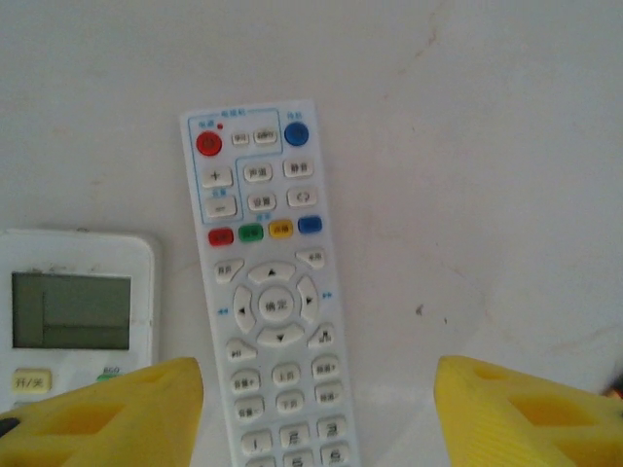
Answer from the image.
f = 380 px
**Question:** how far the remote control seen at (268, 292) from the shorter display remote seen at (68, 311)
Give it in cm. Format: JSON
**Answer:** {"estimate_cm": 6.8}

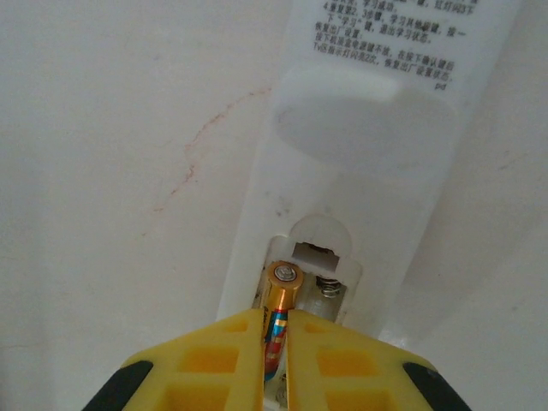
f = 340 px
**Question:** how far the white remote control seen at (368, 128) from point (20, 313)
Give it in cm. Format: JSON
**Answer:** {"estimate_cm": 16.9}

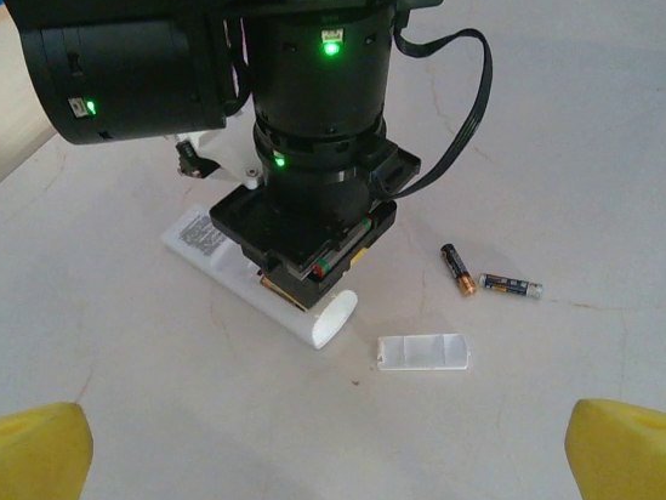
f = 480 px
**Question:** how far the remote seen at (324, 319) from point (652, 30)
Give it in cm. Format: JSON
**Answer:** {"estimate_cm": 45.3}

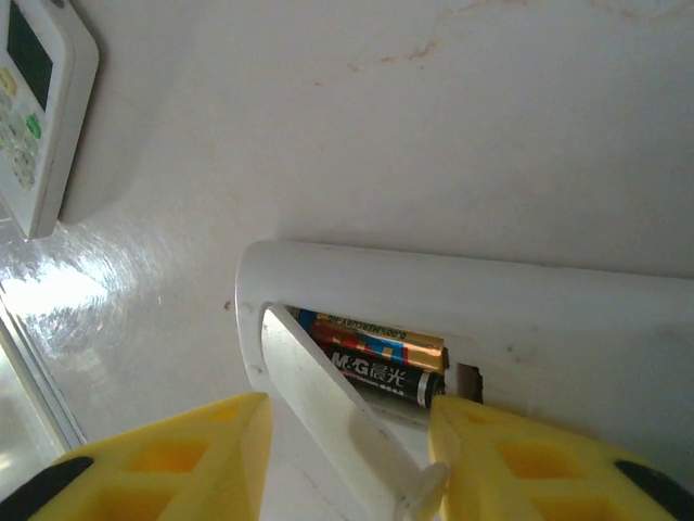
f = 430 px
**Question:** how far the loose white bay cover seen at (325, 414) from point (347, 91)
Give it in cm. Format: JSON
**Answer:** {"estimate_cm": 7.9}

